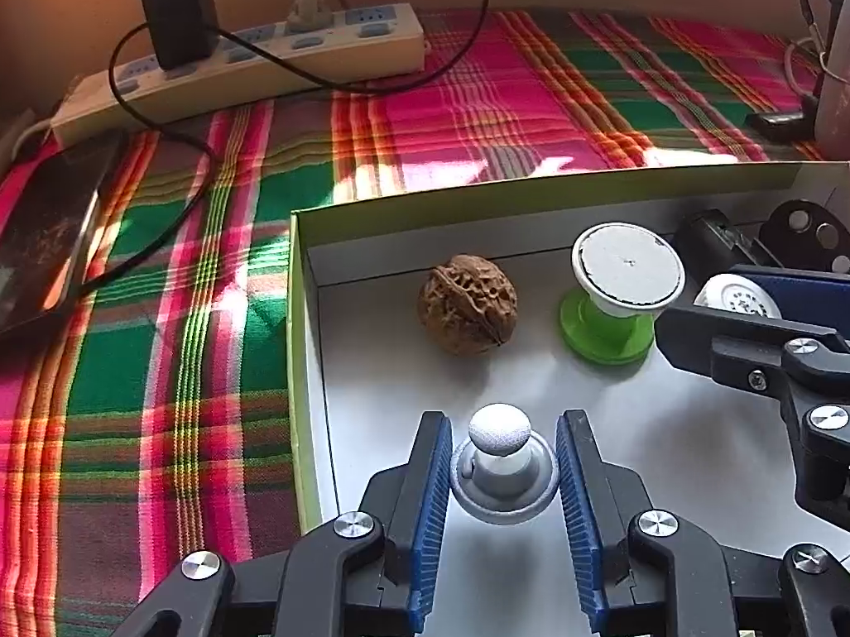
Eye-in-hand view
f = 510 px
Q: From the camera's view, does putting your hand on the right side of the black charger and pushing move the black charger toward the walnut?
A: No
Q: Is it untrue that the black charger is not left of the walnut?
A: Yes
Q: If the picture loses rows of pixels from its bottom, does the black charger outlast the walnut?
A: Yes
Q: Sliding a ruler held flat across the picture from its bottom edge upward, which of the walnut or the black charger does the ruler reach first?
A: The walnut
